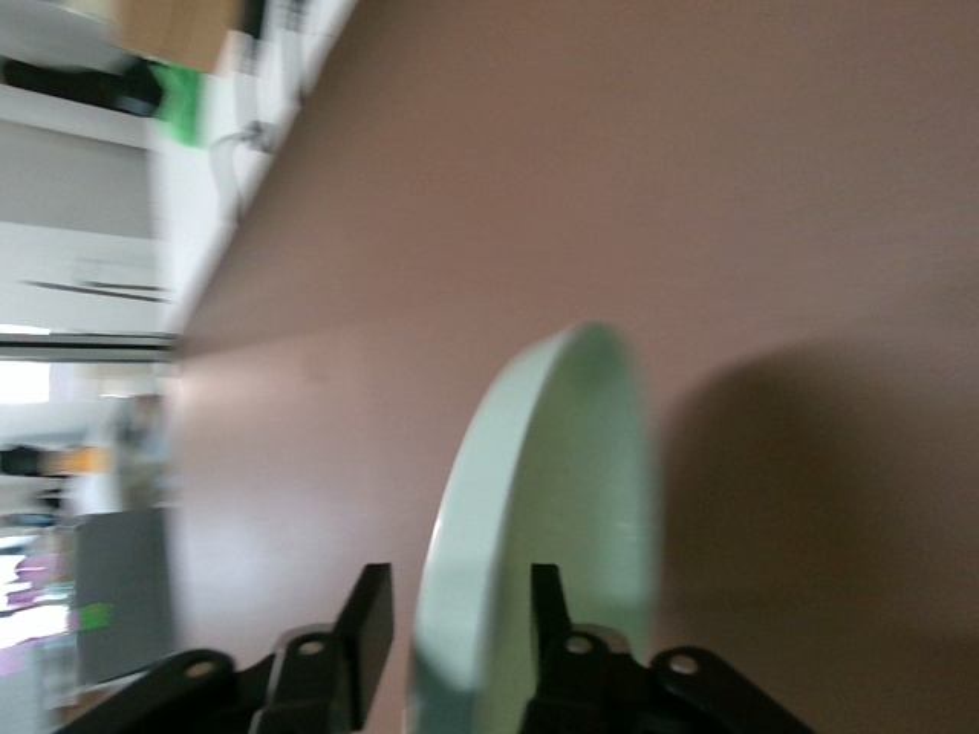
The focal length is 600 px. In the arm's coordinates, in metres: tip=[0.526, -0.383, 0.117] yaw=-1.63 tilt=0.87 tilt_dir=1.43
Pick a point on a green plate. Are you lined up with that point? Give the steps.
Green plate: at (566, 476)
Where the gripper would land, going straight down: (703, 514)
Gap right in the image ≈ -0.018 m
Gap up in the image ≈ 0.022 m
Image right, in the arm's axes = (cos(yaw), sin(yaw)) = (cos(-1.63), sin(-1.63)) = (-0.059, -0.998)
Image up, in the arm's axes = (-sin(yaw), cos(yaw)) = (0.998, -0.059)
Move = gap right · image right + gap up · image up = -0.018 · (-0.059, -0.998) + 0.022 · (0.998, -0.059) = (0.023, 0.017) m
New position = tip + move = (0.526, -0.383) + (0.023, 0.017) = (0.549, -0.366) m
Length of the move = √(0.023² + 0.017²) = 0.029 m
Lined up (within 0.02 m)? 0.029 ≥ 0.02, so no
